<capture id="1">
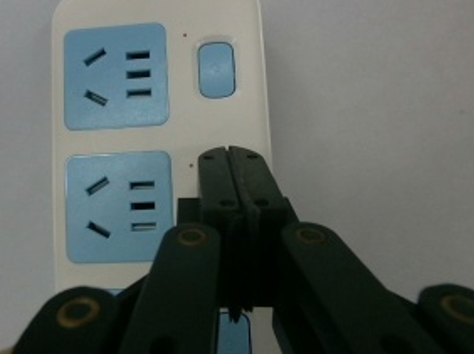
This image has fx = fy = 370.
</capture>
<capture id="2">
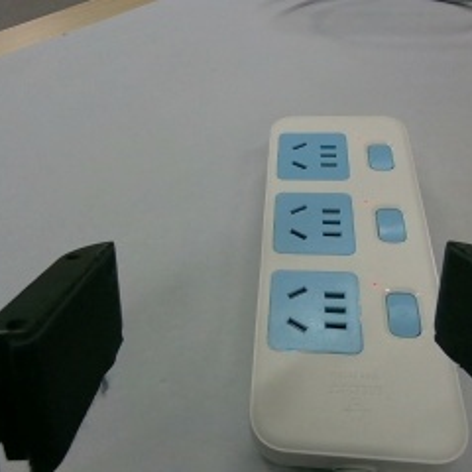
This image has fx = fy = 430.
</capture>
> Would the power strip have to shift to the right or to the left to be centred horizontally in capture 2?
left
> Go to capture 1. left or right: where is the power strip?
left
